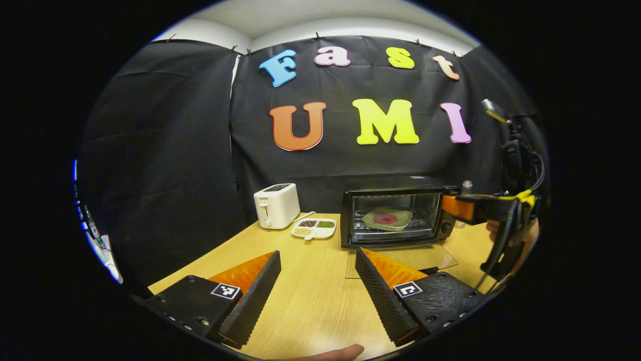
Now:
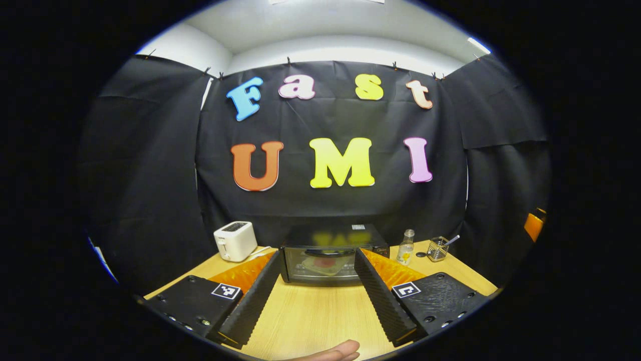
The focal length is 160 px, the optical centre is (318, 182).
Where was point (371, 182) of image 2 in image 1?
[416, 140]
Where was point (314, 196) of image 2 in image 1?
[360, 154]
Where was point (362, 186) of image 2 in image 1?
[408, 144]
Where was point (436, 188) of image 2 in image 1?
[475, 151]
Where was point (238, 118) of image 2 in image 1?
[275, 84]
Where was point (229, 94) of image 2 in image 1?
[262, 65]
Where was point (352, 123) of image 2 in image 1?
[390, 87]
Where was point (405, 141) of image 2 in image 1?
[442, 105]
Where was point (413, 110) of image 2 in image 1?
[444, 80]
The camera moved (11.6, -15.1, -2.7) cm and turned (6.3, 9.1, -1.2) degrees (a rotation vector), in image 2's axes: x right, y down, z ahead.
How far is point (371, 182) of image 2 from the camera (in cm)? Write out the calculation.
Same point in image 1: (416, 140)
Lens distortion: too large to triangulate
Depth: about 84.3 cm
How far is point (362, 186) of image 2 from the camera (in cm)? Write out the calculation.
Same point in image 1: (408, 144)
Lens distortion: too large to triangulate
Depth: about 84.4 cm
